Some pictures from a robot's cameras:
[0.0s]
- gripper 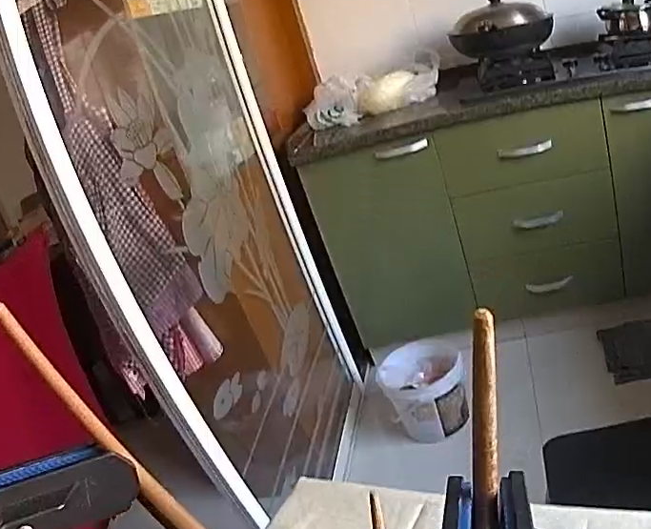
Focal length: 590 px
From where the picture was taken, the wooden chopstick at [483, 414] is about 4.9 in away.
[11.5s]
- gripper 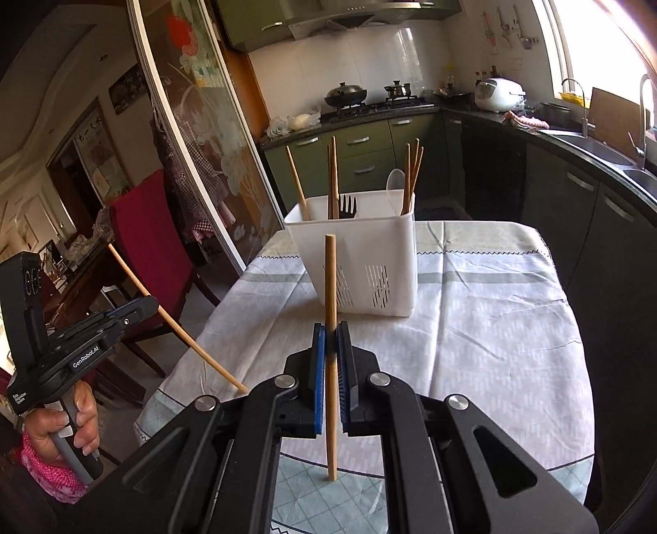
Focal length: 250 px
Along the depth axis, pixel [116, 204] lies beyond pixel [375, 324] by 11.6 in.
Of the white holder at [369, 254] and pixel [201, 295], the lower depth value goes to the white holder at [369, 254].
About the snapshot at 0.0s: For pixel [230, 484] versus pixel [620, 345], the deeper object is pixel [620, 345].
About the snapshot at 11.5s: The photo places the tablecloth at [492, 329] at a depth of 10.6 in.
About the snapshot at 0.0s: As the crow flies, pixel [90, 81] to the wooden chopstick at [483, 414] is 39.1 in.
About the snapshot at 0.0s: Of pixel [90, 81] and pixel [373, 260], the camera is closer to pixel [90, 81].
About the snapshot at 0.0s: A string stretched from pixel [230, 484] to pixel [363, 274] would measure 36.9 in.
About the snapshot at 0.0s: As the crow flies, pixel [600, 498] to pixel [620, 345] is 22.9 in.
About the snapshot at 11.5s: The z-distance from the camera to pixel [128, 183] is 84.3 in.
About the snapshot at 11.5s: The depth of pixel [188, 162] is 29.5 in.
